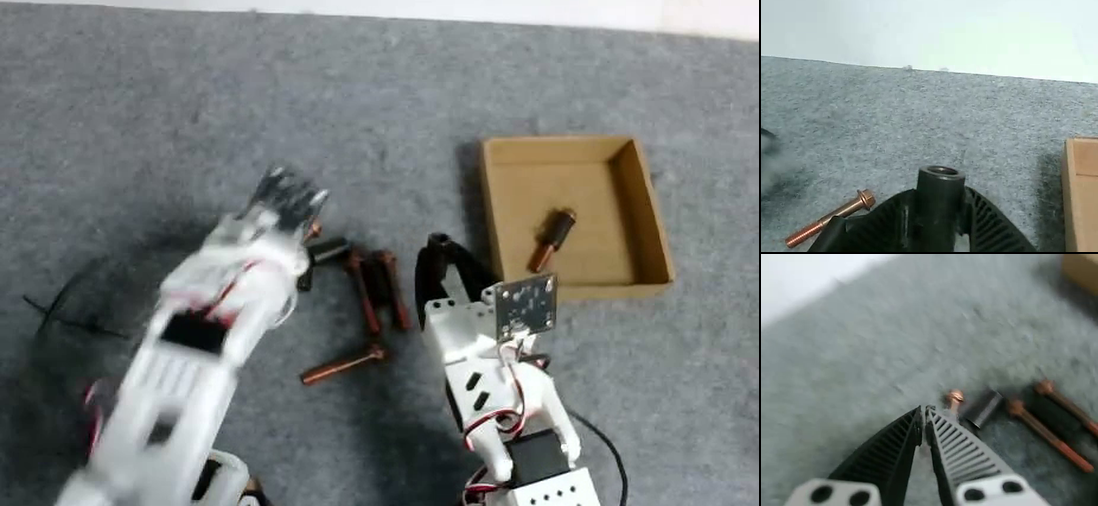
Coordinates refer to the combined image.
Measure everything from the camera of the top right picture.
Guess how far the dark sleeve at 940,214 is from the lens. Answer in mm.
112 millimeters
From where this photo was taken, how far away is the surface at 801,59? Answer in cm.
56.5 centimeters
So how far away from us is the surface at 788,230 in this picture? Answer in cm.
24.9 centimeters
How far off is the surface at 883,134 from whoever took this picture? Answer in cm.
34.9 centimeters
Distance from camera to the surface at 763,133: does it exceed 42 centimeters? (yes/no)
no
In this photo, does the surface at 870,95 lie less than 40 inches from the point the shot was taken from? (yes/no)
yes
